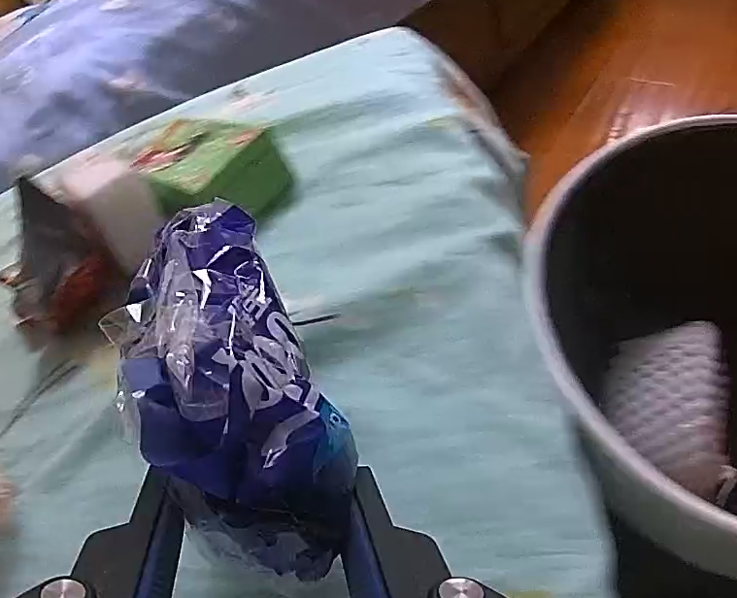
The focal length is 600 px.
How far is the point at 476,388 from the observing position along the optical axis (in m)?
0.17

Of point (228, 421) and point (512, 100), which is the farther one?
point (512, 100)

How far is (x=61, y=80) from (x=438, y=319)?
54.9cm

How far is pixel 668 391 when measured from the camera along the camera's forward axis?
245 mm

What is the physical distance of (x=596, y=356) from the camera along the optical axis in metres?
0.26

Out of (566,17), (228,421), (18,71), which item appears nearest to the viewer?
(228,421)

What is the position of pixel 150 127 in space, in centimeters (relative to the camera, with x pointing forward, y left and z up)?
(40.3, 15.4, 12.7)

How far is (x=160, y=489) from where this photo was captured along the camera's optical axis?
0.10 m

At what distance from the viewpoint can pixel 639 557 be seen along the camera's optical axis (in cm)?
15.4

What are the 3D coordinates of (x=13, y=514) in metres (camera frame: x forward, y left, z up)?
(0.185, 0.131, -0.081)

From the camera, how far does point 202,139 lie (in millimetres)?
281

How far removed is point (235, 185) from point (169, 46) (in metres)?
0.45

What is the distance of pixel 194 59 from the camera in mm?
619

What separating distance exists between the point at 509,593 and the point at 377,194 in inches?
6.72

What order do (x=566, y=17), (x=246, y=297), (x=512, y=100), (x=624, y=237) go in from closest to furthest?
(x=246, y=297) < (x=624, y=237) < (x=512, y=100) < (x=566, y=17)

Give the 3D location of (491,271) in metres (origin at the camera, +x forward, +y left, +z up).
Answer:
(0.196, -0.041, 0.009)

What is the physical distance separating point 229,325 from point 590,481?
0.343 ft

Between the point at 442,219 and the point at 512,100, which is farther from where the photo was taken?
the point at 512,100

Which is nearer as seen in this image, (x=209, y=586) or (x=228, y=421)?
(x=228, y=421)

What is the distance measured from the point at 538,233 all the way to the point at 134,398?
17.0 centimetres

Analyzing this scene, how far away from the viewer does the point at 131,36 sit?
58.7cm

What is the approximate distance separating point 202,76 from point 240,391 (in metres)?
0.62

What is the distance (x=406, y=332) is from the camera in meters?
0.19
